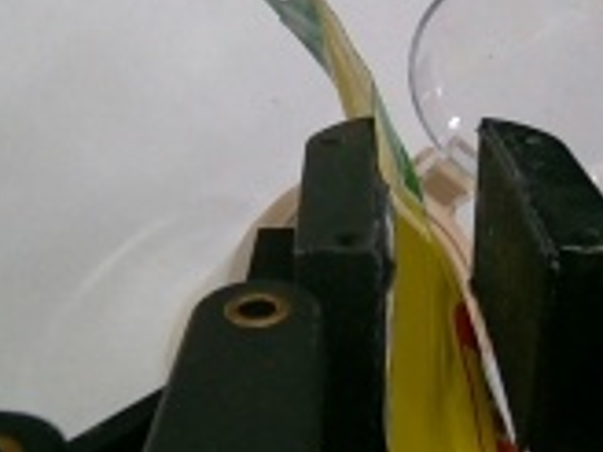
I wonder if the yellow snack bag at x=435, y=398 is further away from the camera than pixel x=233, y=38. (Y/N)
N.
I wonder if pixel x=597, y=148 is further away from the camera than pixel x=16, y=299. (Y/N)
N.
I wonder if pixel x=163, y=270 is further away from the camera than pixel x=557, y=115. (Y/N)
Y.
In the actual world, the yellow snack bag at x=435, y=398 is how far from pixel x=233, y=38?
Approx. 29.2 cm.
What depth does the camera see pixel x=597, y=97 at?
Approx. 21.5 cm.
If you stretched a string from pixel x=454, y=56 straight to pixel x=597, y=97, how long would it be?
Approx. 4.1 cm.
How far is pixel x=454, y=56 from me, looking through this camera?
Approx. 22.2 cm.
